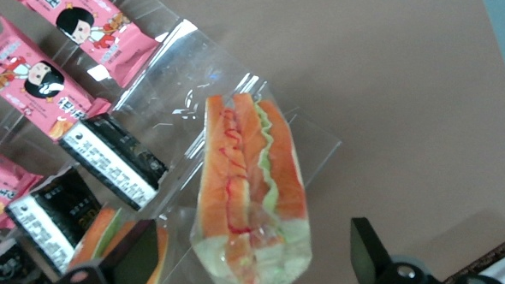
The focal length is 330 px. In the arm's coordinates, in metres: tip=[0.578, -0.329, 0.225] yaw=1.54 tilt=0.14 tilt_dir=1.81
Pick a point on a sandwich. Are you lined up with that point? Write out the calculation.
Sandwich: pixel (251, 198)
Where the gripper would land: (256, 221)
Gap right in the image ~ -0.002 m
Gap up in the image ~ 0.014 m
Image right, in the arm's axes = (cos(yaw), sin(yaw)) = (cos(1.54), sin(1.54)) = (0.031, 1.000)
Image up, in the arm's axes = (-sin(yaw), cos(yaw)) = (-1.000, 0.031)
Move = gap right * image right + gap up * image up = -0.002 * (0.031, 1.000) + 0.014 * (-1.000, 0.031) = (-0.014, -0.002) m
New position = tip + move = (0.578, -0.329) + (-0.014, -0.002) = (0.564, -0.331) m
Distance to move = sqrt((-0.014)**2 + (-0.002)**2) = 0.014 m
Lined up (within 0.02 m)? 0.014 < 0.02, so yes
